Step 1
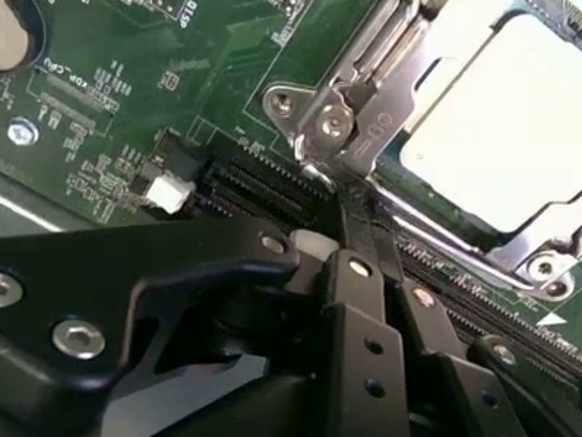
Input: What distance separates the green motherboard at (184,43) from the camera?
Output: 14 cm
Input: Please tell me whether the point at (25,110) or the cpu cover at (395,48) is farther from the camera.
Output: The point at (25,110)
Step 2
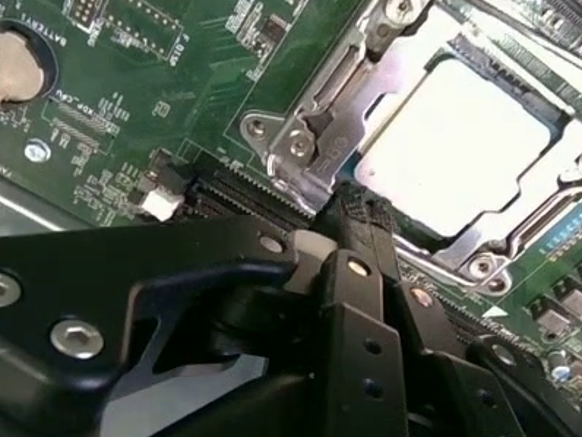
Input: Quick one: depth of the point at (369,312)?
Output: 10 cm
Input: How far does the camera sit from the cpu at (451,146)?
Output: 16 cm
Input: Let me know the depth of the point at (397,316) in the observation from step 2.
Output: 12 cm
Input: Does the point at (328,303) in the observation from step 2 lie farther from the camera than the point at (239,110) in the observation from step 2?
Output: No
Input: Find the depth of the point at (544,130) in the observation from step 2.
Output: 15 cm
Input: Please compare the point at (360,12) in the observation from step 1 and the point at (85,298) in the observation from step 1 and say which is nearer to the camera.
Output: The point at (85,298) in the observation from step 1
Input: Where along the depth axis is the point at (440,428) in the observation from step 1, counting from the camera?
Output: 9 cm
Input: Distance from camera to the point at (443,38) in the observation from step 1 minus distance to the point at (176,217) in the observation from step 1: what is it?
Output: -3 cm
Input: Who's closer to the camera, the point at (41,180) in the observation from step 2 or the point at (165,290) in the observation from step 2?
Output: The point at (165,290) in the observation from step 2
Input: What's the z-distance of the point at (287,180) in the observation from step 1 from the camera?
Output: 15 cm
